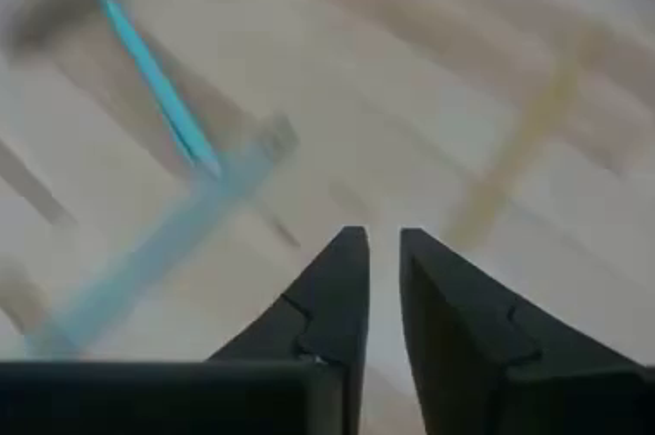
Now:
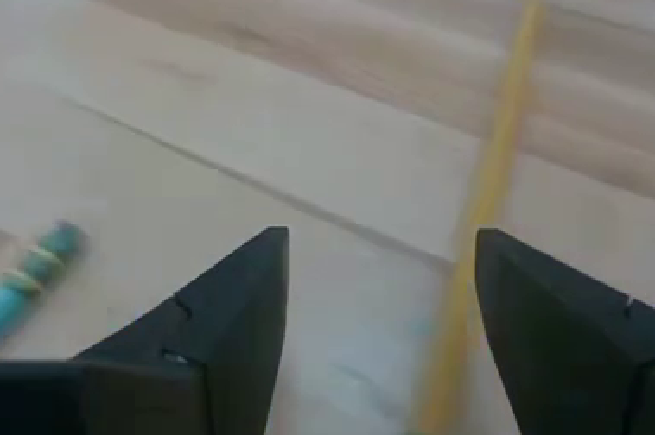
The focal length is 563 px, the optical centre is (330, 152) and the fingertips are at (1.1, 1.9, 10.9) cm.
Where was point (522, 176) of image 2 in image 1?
[540, 146]
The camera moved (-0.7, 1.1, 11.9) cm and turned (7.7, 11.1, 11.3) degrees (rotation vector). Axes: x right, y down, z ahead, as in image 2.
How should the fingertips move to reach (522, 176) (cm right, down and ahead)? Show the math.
Match in image 1: (540, 146)
Lens distortion: small
With the camera's turn undone = (540, 146) rotated by (-7.7, -11.1, -11.3) degrees = (426, 191)
Parallax in x = 426 - 522 = -96 px
Pixels from centre = 426 - 330 = 96 px
Depth = (focal length * move right - pixels from centre * move ahead) / parallax = (563 * (-0.7) - 96 * 11.9) / (-96) = (-394.1 - 1142.4) / (-96) = -1536.5 / (-96) = 16.0 cm
Right of the camera = (x - centre x) * depth / focal length = (522 - 330) * 16.0 / 563 = 5.5 cm
Down from the camera = (y - centre y) * depth / focal length = (176 - 152) * 16.0 / 563 = 0.7 cm
Offset = (right, down, depth) - fingertips = (5.5, 0.7, 16.0) - (1.1, 1.9, 10.9) = (4.4, -1.2, 5.1) cm
Is that point where the fingertips would close? no
